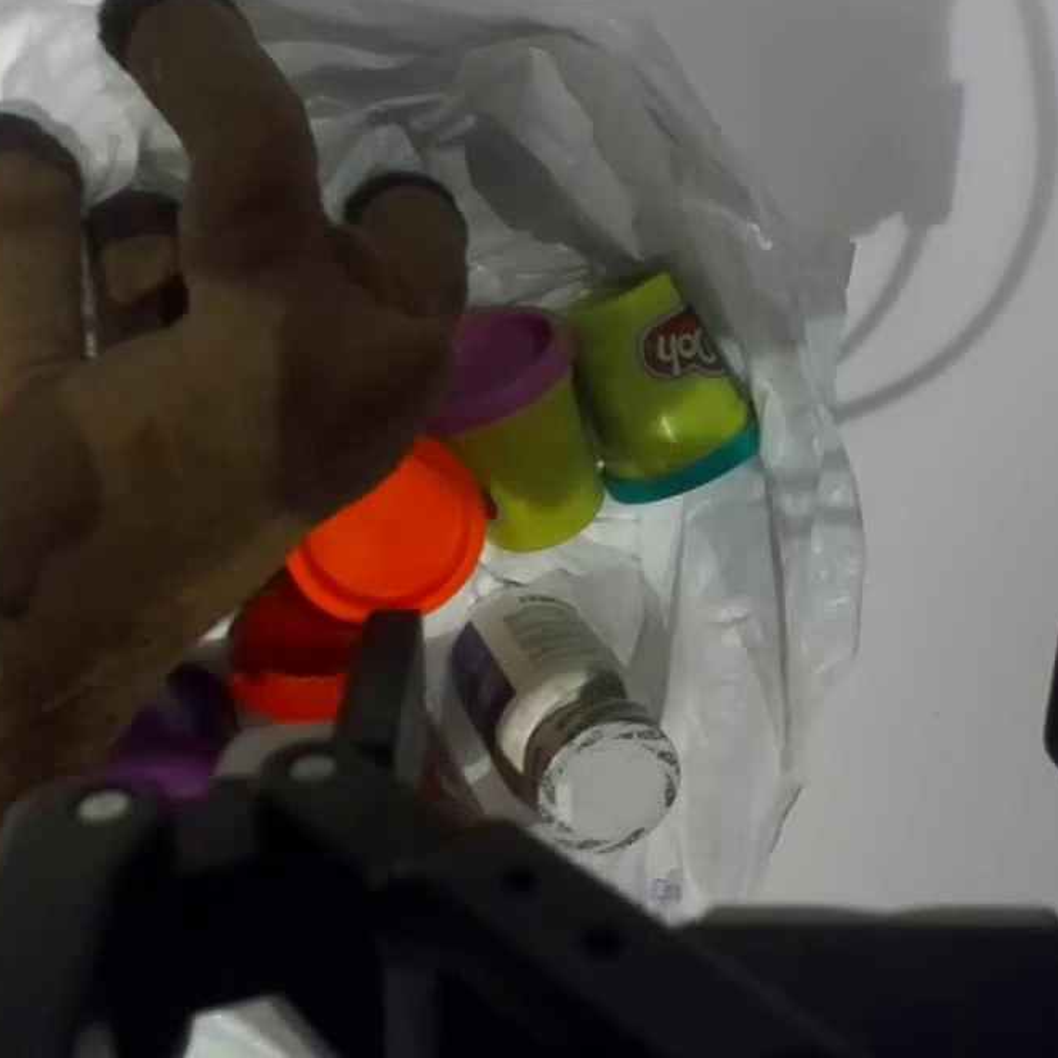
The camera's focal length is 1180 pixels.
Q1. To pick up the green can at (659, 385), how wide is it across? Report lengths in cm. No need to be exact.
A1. Somewhere near 4 centimeters.

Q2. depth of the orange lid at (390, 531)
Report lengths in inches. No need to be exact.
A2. About 11 inches.

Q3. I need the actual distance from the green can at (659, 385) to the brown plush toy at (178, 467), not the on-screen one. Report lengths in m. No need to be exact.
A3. Roughly 0.15 meters in a straight line.

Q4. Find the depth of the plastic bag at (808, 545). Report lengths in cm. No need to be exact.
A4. 32 centimeters from the camera.

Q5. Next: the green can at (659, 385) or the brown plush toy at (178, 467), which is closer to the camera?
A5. That's the brown plush toy.

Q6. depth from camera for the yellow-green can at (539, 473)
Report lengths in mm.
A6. Close to 312 millimeters.

